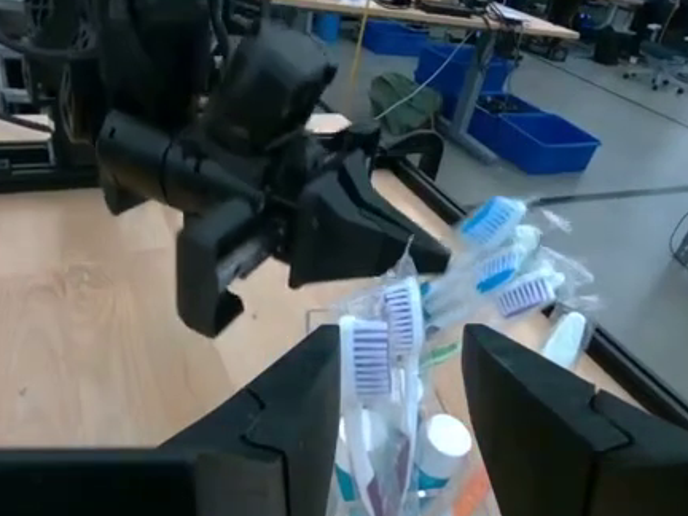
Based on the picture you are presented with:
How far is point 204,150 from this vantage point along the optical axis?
0.825ft

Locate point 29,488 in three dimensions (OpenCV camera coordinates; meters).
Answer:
(-0.022, 0.016, 0.035)

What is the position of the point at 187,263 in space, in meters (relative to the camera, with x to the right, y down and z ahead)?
(-0.063, 0.002, 0.206)

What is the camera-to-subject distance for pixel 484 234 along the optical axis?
0.819 ft

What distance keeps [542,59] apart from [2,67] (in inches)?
195.46

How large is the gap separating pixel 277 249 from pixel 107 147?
0.11 meters

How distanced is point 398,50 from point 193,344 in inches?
154.99

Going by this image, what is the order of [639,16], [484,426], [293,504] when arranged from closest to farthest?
[293,504] < [484,426] < [639,16]

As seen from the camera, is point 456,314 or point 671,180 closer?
point 456,314

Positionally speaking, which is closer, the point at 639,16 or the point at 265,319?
the point at 265,319

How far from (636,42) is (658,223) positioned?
11.359 feet

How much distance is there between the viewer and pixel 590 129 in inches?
151.10

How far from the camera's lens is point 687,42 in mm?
5030

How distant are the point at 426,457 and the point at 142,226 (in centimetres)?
35.8

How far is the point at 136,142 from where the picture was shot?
0.867 ft

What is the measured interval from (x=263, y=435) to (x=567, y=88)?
5.41m

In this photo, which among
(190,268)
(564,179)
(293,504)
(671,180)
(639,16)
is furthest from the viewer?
(639,16)

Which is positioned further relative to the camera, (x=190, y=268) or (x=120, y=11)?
(x=120, y=11)

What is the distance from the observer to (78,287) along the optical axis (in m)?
0.41

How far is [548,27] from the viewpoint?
2.60m

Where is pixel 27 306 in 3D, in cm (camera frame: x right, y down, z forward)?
(-23.4, 3.6, 38.0)

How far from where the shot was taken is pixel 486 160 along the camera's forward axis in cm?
293.6

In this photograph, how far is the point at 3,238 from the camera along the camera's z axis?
0.44m
